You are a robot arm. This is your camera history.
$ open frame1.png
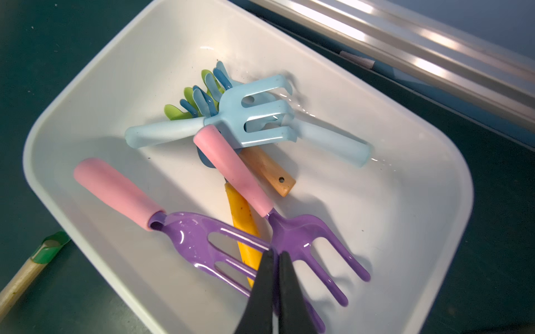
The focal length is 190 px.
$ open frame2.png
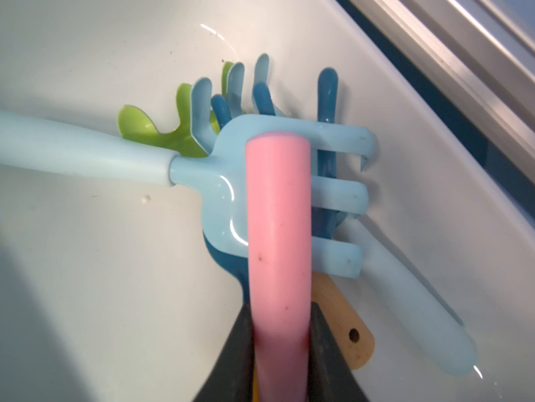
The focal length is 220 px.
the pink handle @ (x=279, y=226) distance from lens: 72 mm
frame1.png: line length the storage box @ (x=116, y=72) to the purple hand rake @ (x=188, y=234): 180 mm
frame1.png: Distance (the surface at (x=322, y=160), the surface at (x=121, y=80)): 238 mm
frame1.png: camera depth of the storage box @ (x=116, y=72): 194 mm
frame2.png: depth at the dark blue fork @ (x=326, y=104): 107 mm
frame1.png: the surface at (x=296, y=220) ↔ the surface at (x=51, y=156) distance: 237 mm
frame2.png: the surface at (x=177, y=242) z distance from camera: 119 mm
